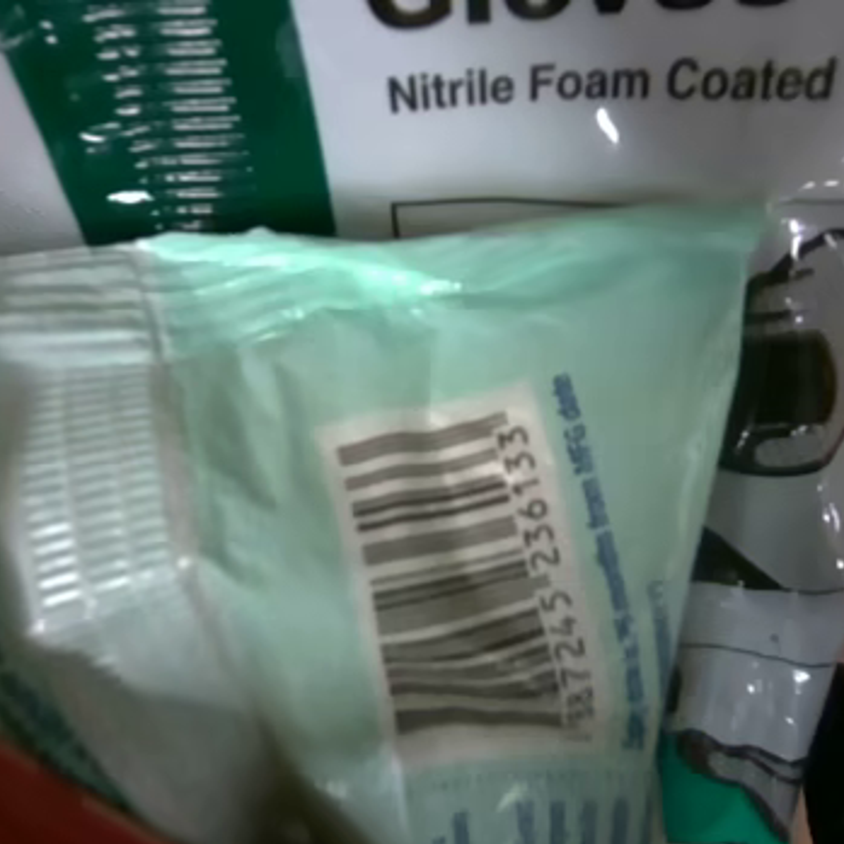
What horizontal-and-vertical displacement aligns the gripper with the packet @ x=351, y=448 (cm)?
Left: 0.4cm, then up: 4.9cm.
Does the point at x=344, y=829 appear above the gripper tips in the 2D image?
No.
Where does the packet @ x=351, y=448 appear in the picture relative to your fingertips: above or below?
Above.
